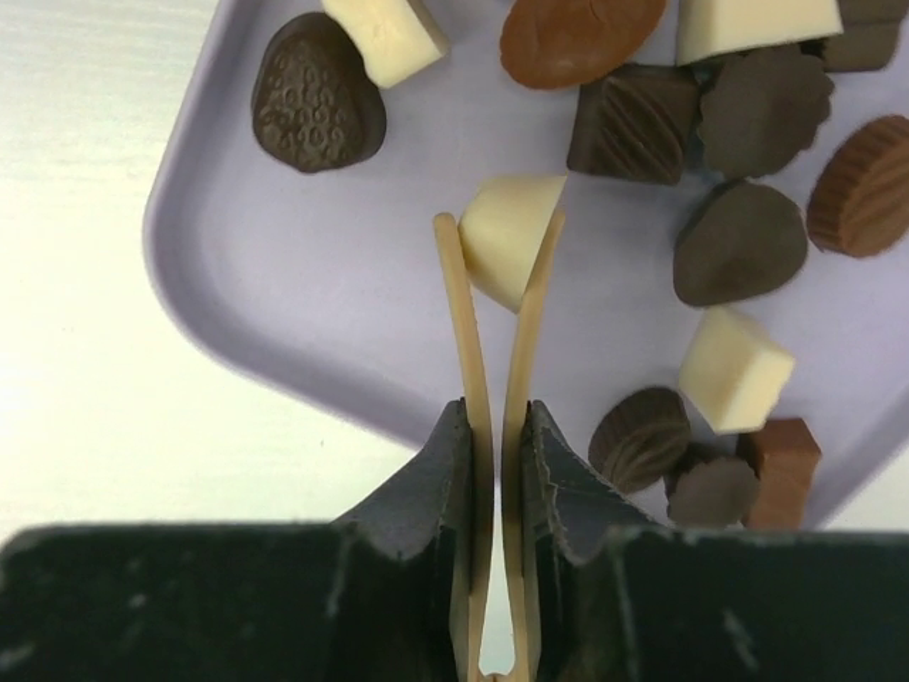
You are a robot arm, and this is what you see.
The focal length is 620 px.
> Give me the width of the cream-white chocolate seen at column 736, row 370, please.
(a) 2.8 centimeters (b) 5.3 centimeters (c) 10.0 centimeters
a
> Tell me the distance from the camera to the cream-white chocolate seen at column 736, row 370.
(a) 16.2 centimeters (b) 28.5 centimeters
a
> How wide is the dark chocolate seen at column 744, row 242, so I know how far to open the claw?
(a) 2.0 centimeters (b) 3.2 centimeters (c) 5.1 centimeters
b
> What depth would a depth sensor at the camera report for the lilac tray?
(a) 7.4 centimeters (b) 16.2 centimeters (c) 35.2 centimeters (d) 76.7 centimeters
b
